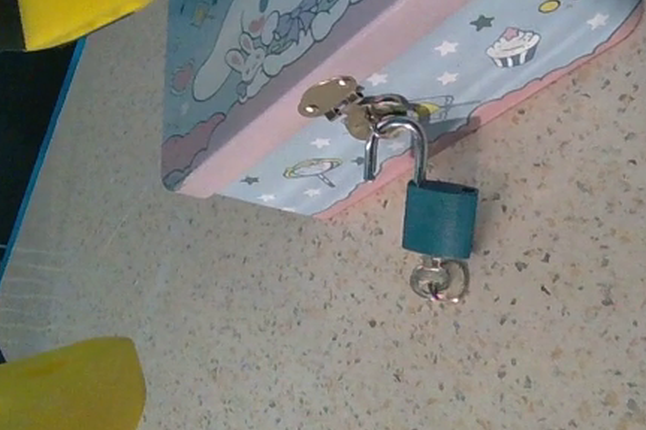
To decrease the gap between the key at (438, 279) and the brass-coloured hasp at (331, 99) by moving only the key at (438, 279), do I sweep it left or right in the image?
left
The padlock at (438, 215) lands on which side, left or right, if the image is flipped top-to-bottom?
right
Suppose a detector swapped the horizontal pixel positions of the brass-coloured hasp at (331, 99) and the padlock at (438, 215), with x growing rightward. Would the x-value it gives the padlock at (438, 215) be too small or too large?
too small
